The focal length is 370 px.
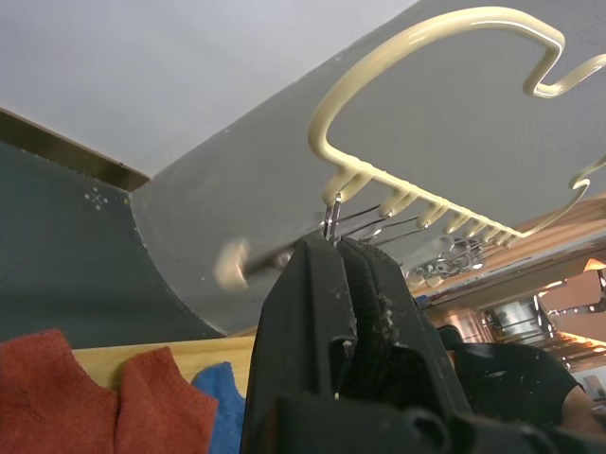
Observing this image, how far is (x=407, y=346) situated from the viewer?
0.063m

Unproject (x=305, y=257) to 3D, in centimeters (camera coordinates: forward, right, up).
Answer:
(7.7, 0.1, -0.6)

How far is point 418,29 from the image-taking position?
0.091 meters

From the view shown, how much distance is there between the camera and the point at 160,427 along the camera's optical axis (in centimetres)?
29.2

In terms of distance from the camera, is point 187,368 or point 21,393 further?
point 187,368

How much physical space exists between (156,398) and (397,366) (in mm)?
299

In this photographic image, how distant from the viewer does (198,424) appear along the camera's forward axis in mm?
316

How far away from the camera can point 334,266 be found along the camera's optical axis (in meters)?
0.076

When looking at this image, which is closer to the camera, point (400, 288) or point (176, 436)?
point (400, 288)

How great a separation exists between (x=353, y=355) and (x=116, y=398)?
284 millimetres

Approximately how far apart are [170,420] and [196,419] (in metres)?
0.024

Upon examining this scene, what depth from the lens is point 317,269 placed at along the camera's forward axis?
0.241ft

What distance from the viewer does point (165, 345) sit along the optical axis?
0.344 meters

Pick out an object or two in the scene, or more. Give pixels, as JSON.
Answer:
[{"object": "metal clip", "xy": [329, 213]}]

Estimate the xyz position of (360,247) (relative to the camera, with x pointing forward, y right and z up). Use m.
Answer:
(0.087, 0.014, -0.004)

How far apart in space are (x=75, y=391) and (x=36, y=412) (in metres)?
0.025

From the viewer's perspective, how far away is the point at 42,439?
0.760ft

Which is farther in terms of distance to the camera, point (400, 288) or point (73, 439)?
point (73, 439)
